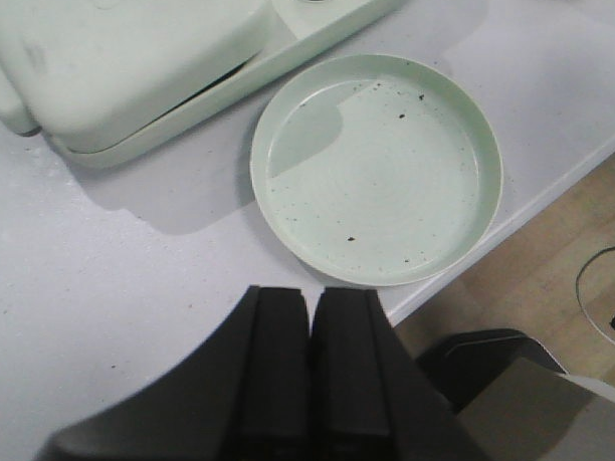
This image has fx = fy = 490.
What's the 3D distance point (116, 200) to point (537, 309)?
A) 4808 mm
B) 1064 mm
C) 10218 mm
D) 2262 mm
B
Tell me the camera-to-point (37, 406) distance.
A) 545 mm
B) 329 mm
B
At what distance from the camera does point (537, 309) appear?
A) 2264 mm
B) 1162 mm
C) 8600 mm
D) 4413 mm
B
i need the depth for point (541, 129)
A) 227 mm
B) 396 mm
B
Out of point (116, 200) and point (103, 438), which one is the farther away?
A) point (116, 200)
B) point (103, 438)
A
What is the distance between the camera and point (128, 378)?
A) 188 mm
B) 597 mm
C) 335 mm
C
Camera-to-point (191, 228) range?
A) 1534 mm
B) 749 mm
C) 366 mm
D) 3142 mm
C
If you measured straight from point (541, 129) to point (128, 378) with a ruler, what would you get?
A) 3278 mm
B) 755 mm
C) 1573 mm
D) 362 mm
D
